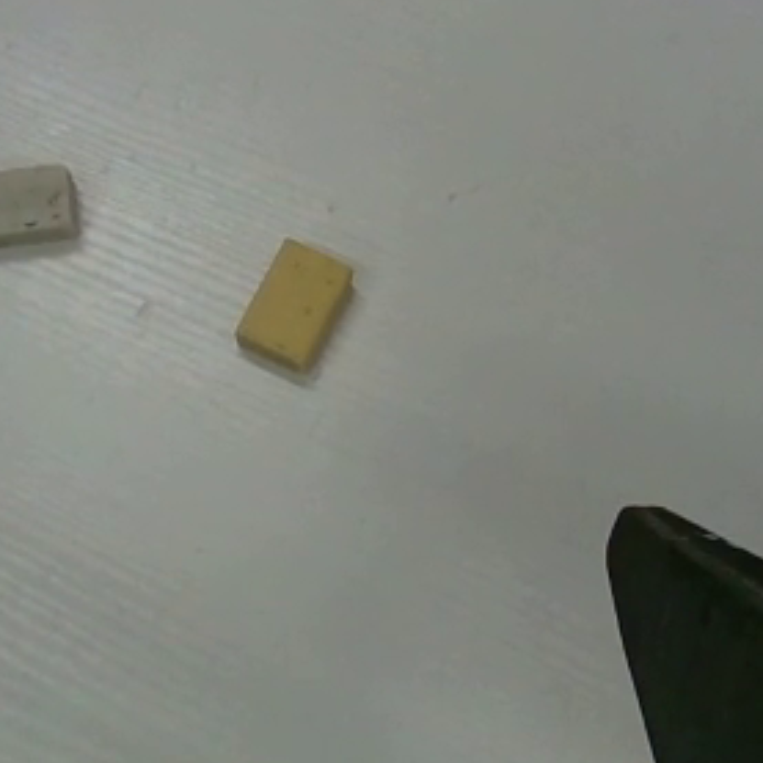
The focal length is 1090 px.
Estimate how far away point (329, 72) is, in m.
0.34
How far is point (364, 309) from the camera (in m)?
0.32
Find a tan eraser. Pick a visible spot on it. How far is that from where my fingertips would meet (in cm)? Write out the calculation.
Where the fingertips would meet: pixel (282, 527), depth ≈ 14.9 cm
Tan eraser: pixel (293, 304), depth ≈ 30.3 cm
Ahead = object depth - fingertip depth = 30.3 - 14.9 = 15.4 cm
Right of the fingertips ≈ 0.3 cm
Down from the fingertips ≈ -4.1 cm
Total distance = sqrt(ahead^2 + right^2 + down^2) = sqrt(15.4^2 + 0.3^2 + (-4.1)^2) = 15.9 cm
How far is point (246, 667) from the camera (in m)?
0.29
